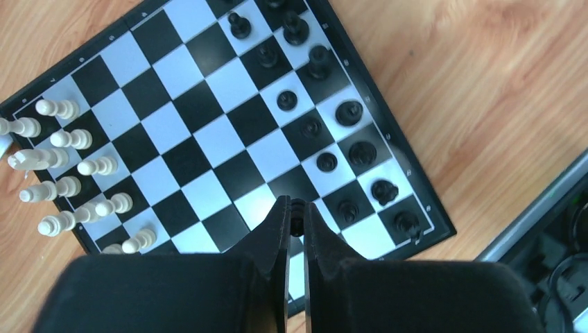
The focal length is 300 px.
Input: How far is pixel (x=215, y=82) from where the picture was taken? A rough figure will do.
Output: 23 cm
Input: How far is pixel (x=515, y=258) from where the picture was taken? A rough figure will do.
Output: 24 cm
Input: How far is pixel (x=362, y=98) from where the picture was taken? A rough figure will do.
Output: 22 cm
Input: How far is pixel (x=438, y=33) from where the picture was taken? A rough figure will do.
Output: 23 cm
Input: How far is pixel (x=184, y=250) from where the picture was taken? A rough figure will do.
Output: 25 cm
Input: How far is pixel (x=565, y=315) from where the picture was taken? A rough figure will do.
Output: 24 cm
